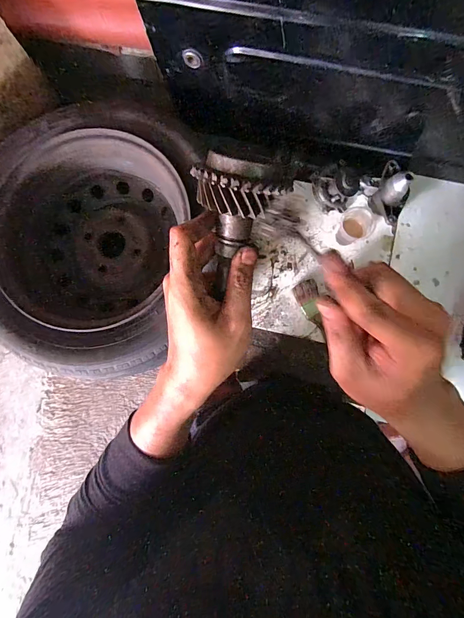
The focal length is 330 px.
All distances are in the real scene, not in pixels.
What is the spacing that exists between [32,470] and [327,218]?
1.465 m

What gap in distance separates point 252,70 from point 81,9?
1.229 ft

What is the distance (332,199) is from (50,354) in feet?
2.162

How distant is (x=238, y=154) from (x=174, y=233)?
55.3cm

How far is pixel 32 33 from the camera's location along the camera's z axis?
27.33 inches

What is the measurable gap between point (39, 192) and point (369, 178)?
0.702 m

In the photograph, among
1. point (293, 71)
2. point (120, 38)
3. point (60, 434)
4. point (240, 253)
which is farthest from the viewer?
point (60, 434)

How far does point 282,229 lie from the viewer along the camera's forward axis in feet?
2.535

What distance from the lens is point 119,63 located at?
2.609 ft

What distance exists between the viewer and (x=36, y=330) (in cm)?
62.6

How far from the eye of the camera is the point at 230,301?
0.252 meters

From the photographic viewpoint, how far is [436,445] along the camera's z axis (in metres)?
0.249

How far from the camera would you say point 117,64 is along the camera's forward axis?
0.795 m

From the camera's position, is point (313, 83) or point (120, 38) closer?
point (313, 83)

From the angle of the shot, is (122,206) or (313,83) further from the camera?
(122,206)

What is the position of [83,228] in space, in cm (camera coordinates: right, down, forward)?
(-32.4, -17.6, 73.0)

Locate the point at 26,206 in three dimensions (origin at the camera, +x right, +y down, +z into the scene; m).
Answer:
(-0.420, -0.210, 0.685)

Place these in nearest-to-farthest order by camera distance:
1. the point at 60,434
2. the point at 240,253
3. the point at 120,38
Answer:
the point at 240,253, the point at 120,38, the point at 60,434

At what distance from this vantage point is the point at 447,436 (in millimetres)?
245

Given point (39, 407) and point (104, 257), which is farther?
point (39, 407)

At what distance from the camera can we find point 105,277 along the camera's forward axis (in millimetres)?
705

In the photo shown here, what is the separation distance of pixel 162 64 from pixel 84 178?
11.01 inches

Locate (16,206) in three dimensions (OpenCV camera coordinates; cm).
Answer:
(-43.3, -20.6, 67.3)
